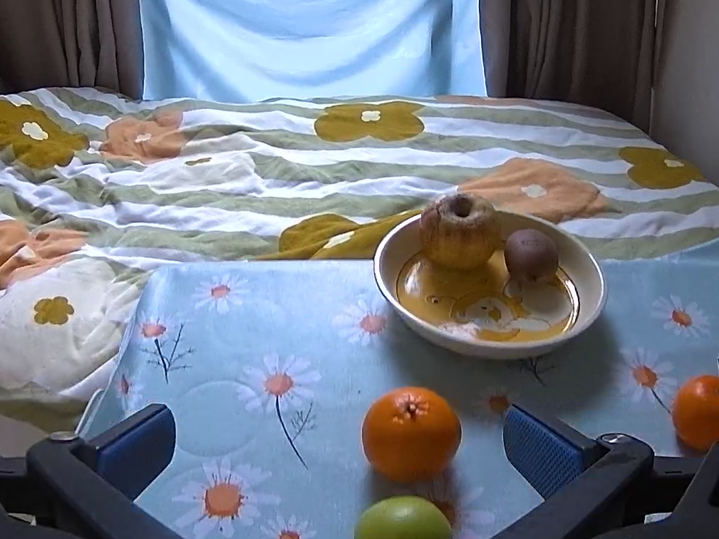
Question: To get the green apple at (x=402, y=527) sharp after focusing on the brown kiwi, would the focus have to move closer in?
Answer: yes

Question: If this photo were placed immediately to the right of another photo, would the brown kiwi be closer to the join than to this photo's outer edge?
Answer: no

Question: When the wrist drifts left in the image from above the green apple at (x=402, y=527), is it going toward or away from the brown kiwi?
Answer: away from

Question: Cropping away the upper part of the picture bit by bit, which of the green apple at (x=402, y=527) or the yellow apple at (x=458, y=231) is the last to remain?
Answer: the green apple

